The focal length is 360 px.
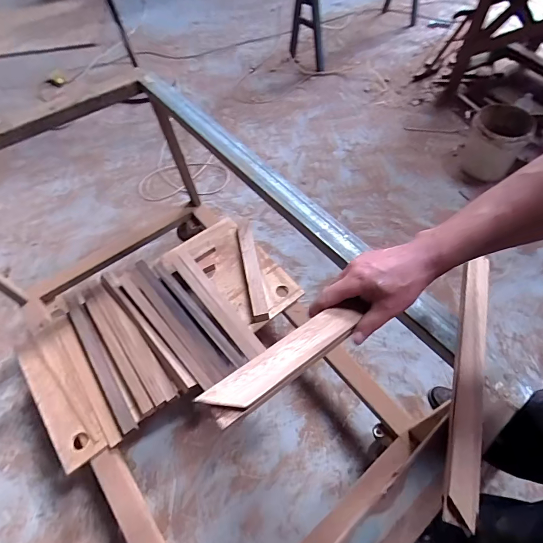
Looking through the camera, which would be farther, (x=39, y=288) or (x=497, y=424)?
(x=39, y=288)

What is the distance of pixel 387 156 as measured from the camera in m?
1.794

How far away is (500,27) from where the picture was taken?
1888mm

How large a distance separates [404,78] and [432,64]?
0.647 feet

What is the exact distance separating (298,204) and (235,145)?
0.229 metres

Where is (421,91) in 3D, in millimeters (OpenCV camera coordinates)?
(891, -1068, 2037)

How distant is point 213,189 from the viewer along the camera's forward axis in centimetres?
173.7

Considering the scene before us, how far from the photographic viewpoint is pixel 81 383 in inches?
41.81

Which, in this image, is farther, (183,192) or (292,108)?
(292,108)

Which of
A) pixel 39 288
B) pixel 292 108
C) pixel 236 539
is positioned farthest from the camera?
pixel 292 108

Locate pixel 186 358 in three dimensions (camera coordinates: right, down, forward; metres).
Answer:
(-0.240, 0.245, 1.044)

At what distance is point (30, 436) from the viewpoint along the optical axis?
1189 mm

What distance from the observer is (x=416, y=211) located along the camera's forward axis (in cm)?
159.1

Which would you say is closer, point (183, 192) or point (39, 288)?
point (39, 288)

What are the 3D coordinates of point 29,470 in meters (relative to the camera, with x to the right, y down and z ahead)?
(-0.717, 0.591, 1.131)

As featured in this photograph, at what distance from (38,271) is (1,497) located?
817mm

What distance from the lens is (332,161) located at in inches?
72.30

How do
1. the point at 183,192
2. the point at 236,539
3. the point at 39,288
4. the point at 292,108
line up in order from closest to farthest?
the point at 236,539
the point at 39,288
the point at 183,192
the point at 292,108

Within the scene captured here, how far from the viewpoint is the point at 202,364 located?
1041 millimetres

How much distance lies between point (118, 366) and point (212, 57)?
6.793ft

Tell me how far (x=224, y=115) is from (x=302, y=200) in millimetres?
1501

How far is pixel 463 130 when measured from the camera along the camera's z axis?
1810 millimetres

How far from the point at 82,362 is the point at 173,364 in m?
0.279
